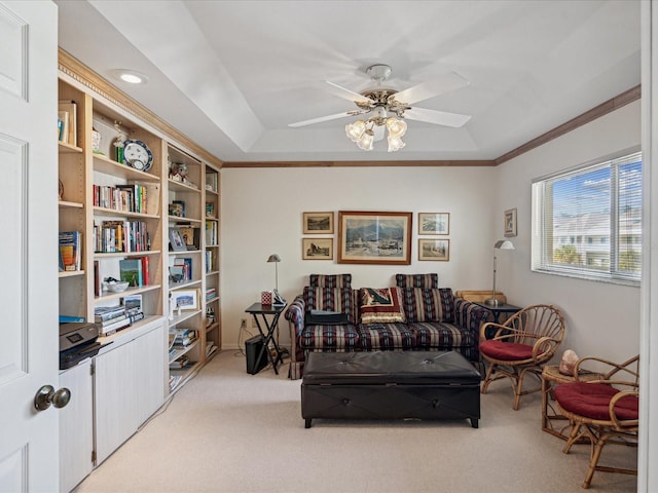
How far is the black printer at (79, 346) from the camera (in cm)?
194.4
